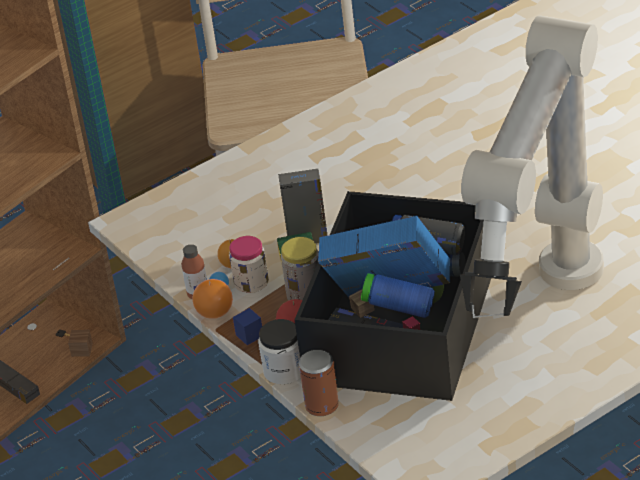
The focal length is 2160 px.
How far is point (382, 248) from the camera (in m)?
4.192
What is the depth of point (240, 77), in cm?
583.4
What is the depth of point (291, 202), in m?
4.521
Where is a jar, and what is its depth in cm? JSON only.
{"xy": [248, 264], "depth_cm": 443.8}
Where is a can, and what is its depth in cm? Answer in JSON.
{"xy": [318, 383], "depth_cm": 412.9}
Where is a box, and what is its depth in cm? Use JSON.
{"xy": [384, 255], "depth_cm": 421.2}
